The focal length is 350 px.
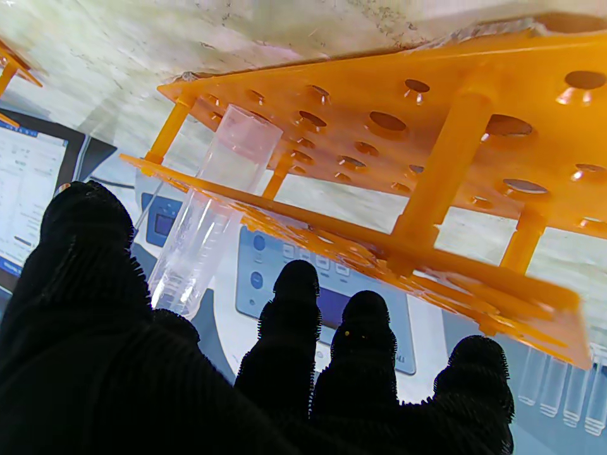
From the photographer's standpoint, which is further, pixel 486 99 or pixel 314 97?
pixel 314 97

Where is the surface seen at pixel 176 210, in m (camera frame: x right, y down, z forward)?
(-0.262, -0.036, 0.688)

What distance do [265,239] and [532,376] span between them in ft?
1.667

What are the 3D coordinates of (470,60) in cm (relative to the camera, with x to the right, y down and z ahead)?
(3.7, -3.7, 8.0)

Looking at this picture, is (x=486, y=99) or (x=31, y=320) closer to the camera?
(x=31, y=320)

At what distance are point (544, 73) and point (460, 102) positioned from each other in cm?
1.5

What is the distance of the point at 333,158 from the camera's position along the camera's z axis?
0.525 ft

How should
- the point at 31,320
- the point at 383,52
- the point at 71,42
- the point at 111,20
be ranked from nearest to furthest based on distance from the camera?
the point at 31,320, the point at 383,52, the point at 111,20, the point at 71,42

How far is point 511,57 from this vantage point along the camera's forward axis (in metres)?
0.075

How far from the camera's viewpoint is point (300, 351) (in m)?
0.110

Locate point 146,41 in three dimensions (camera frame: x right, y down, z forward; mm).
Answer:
(-74, -88, 156)

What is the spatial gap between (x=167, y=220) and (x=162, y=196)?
5.8cm

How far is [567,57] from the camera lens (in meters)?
0.070

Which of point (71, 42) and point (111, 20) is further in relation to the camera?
point (71, 42)

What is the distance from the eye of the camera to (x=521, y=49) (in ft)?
0.240

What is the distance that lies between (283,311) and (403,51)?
0.091 meters

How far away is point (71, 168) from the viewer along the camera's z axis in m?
0.729

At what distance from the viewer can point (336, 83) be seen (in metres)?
0.112

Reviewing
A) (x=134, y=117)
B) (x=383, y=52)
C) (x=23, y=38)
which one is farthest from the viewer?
(x=134, y=117)

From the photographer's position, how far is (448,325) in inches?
24.95

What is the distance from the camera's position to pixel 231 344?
593 millimetres

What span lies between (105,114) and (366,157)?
329 millimetres

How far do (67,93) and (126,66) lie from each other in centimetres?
20.0
